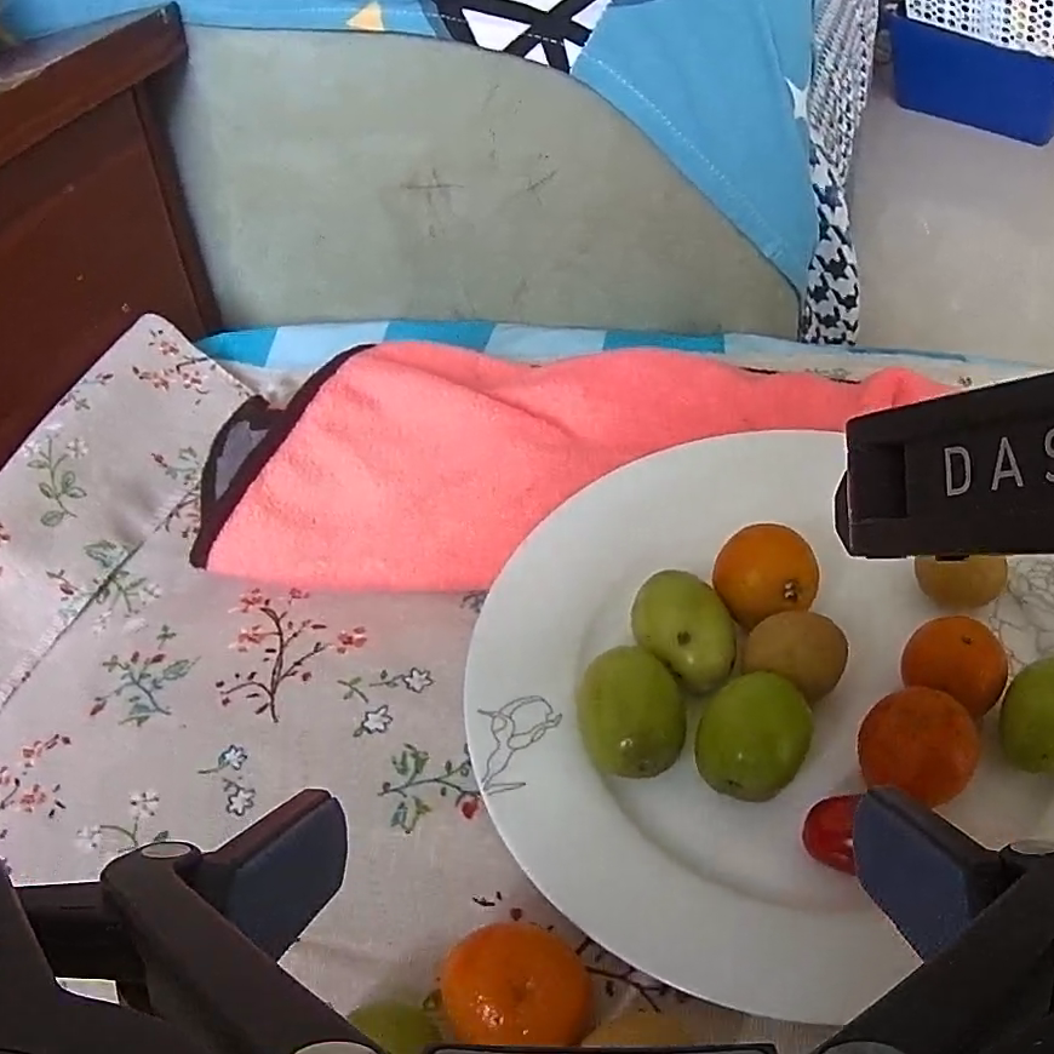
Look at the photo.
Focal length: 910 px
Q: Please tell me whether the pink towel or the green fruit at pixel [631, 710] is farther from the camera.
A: The pink towel
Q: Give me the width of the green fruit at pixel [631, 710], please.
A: 1 inch
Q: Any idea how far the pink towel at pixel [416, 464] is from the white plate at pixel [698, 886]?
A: 7 inches
